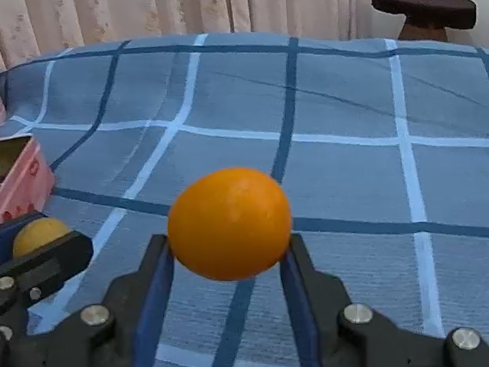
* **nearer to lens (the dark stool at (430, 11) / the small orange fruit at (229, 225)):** small orange fruit
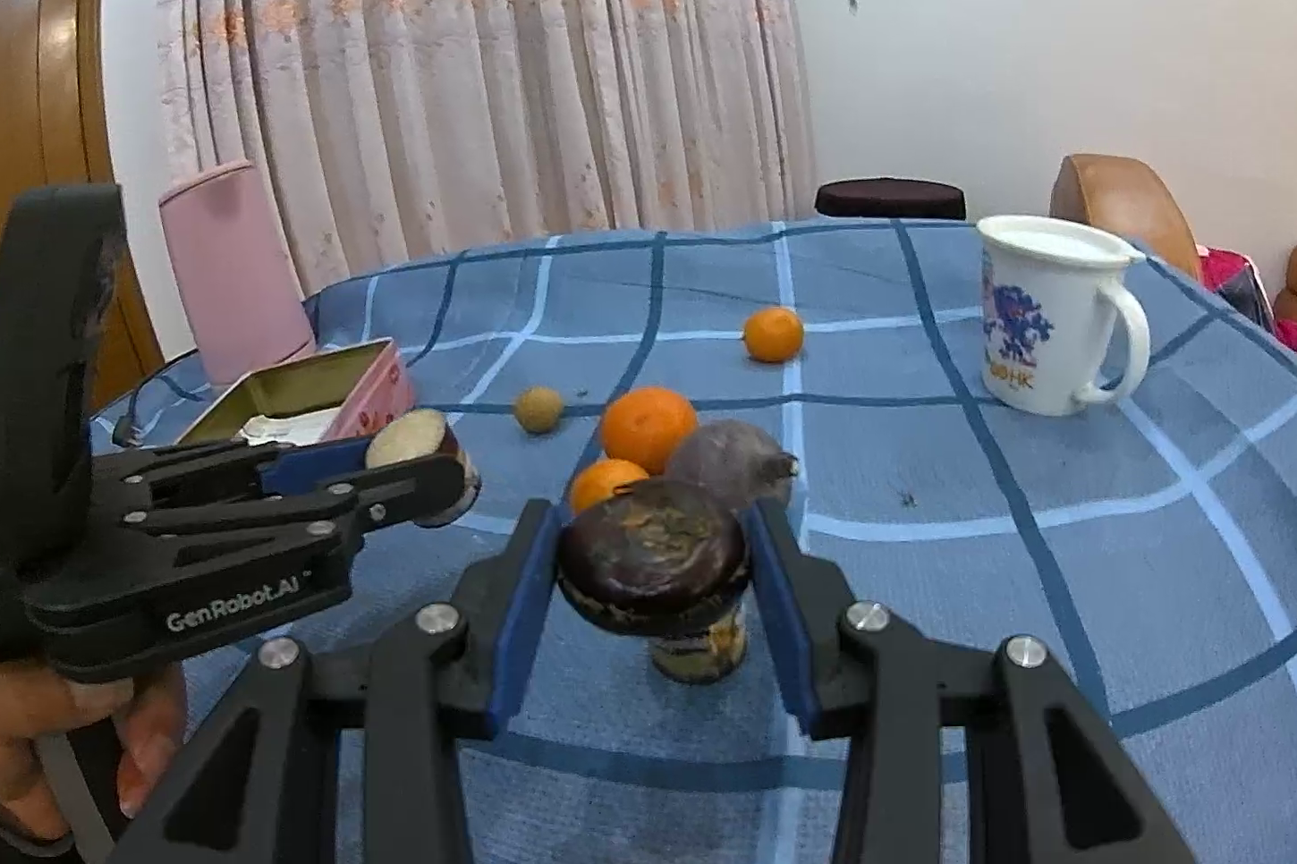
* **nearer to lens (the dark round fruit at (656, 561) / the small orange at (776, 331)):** dark round fruit
